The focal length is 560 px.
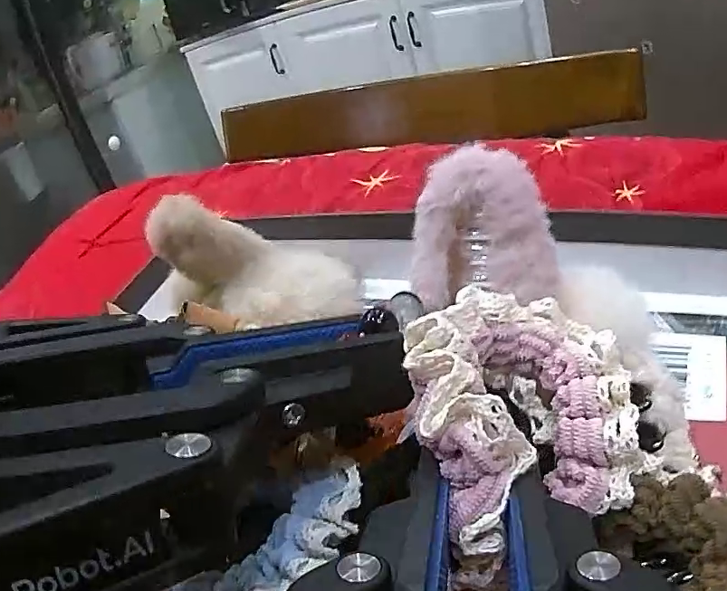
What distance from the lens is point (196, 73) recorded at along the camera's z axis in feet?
6.232

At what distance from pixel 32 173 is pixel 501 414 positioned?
186.1cm

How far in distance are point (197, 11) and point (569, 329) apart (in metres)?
1.953

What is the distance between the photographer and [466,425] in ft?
0.347

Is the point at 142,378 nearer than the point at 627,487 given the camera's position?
No

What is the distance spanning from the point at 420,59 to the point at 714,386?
1541 mm

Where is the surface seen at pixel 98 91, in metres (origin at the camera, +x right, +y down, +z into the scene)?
(-0.965, -0.705, 1.722)

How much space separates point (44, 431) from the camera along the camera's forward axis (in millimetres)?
73

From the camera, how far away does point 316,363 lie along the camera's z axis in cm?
11.9

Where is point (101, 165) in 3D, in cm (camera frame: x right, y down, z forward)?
(-91.7, -44.2, 174.0)

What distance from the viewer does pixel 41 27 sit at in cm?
143.7

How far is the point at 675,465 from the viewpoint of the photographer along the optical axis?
0.105 metres

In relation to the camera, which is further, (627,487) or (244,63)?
(244,63)

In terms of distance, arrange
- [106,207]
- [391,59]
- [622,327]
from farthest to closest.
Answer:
[391,59] > [106,207] > [622,327]

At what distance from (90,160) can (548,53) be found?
147.2 cm

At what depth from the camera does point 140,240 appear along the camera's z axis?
0.453 m

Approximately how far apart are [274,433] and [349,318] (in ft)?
0.147

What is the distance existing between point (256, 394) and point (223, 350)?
2.5 centimetres

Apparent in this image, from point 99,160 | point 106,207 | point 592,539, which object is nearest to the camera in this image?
point 592,539

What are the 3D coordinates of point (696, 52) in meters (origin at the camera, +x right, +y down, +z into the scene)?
(0.594, -0.469, 0.830)

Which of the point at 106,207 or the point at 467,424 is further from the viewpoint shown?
the point at 106,207

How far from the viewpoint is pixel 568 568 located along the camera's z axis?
2.90 inches

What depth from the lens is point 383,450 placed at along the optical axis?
134mm
